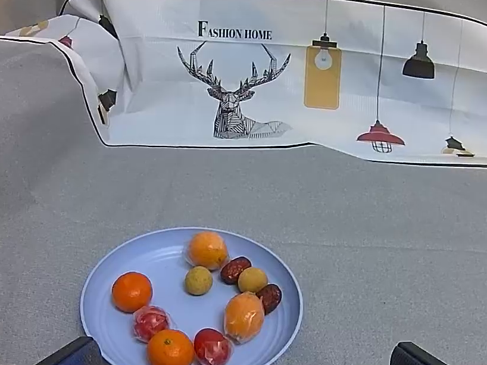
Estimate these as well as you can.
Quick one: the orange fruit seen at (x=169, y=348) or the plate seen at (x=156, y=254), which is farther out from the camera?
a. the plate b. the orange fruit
a
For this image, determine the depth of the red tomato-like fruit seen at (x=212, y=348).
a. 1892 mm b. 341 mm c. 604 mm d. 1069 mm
b
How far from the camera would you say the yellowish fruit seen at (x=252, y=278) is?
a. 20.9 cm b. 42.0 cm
b
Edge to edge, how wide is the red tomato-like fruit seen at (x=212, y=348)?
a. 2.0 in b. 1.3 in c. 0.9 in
b
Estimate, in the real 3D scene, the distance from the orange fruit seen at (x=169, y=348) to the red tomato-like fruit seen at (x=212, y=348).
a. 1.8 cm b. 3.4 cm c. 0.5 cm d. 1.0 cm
b
